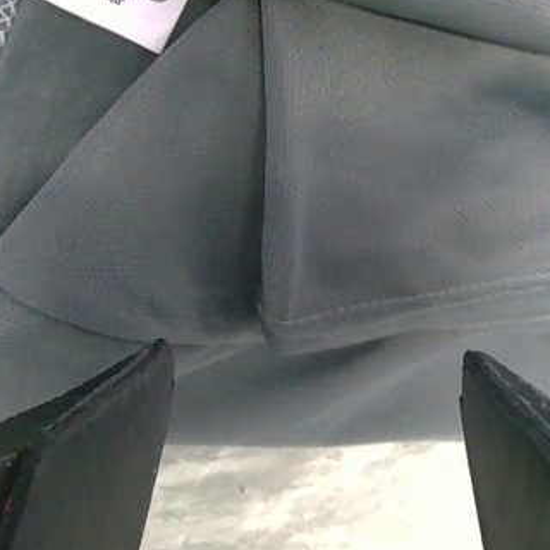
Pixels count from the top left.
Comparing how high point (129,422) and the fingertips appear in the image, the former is lower.
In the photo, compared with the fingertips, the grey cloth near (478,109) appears higher.
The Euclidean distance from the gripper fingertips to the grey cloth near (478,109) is 3 in.
